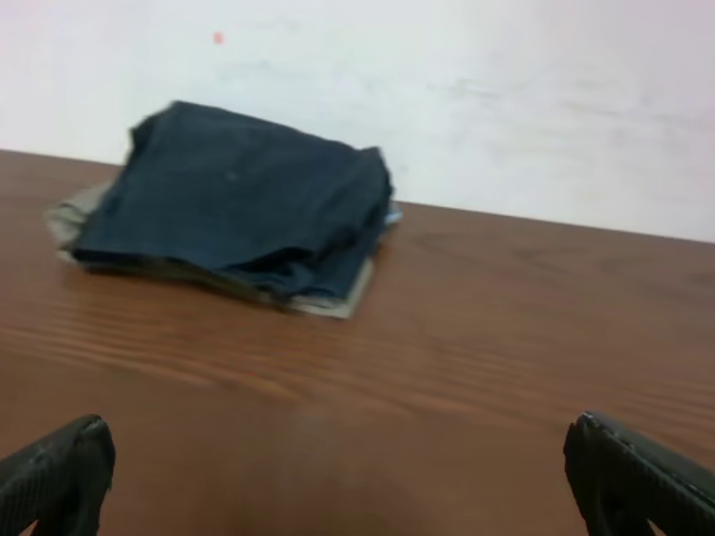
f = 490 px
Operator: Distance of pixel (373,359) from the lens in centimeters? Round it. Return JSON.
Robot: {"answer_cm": 36}
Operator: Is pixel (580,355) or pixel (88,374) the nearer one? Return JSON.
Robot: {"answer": "pixel (88,374)"}
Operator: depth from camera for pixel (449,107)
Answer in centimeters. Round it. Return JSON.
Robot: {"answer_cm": 56}
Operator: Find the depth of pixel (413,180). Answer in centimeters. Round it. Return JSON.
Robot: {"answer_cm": 61}
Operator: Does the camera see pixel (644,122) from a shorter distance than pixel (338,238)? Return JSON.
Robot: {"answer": false}
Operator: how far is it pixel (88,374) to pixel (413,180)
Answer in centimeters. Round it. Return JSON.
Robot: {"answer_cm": 42}
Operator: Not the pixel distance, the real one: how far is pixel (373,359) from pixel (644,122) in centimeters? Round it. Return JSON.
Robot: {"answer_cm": 44}
